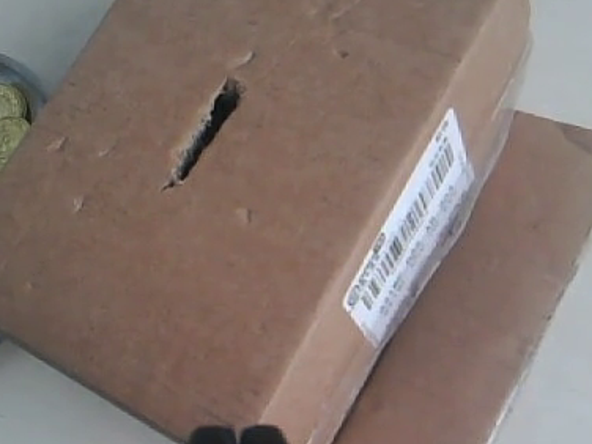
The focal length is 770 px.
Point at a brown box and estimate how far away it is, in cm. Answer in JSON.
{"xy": [181, 260], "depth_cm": 25.2}
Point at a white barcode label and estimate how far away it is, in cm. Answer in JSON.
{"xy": [427, 205], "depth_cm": 27.0}
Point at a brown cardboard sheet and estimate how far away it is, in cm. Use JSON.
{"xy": [416, 433], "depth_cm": 31.4}
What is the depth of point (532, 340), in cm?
31.7
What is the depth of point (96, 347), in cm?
24.9
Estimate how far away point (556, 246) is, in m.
0.328
